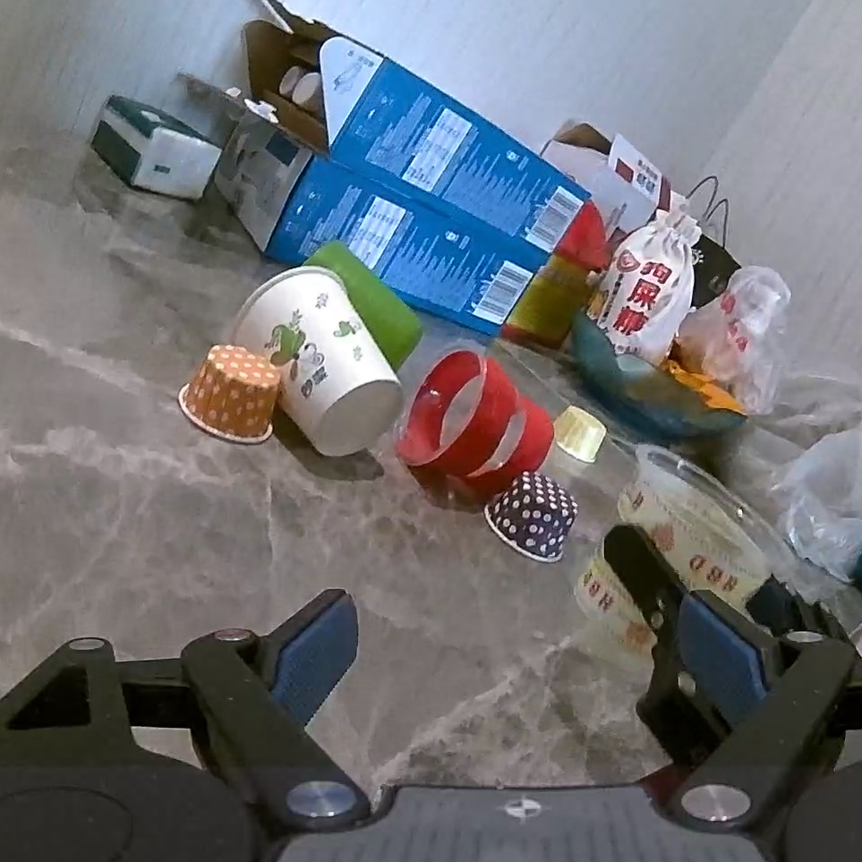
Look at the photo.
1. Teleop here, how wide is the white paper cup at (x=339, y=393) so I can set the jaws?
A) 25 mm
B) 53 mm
B
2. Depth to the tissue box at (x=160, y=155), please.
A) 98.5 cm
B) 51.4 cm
B
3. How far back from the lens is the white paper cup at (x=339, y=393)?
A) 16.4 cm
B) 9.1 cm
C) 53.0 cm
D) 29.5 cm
D
